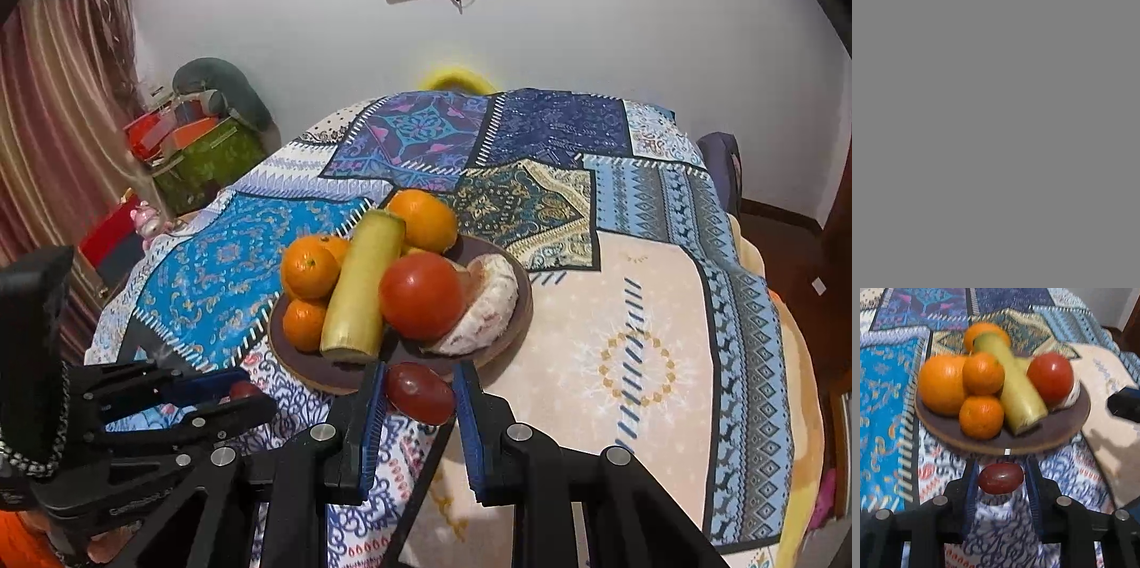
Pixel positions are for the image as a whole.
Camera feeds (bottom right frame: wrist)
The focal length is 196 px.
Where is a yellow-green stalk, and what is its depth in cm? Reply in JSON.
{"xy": [1019, 394], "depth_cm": 16.0}
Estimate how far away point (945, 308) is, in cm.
35.7
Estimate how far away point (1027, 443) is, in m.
0.156
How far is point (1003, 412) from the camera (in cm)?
15.9
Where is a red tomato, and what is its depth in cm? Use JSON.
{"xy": [1050, 377], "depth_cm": 17.0}
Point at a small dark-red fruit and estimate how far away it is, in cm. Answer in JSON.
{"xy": [1001, 478], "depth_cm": 11.1}
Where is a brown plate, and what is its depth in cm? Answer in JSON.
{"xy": [945, 429], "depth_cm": 16.5}
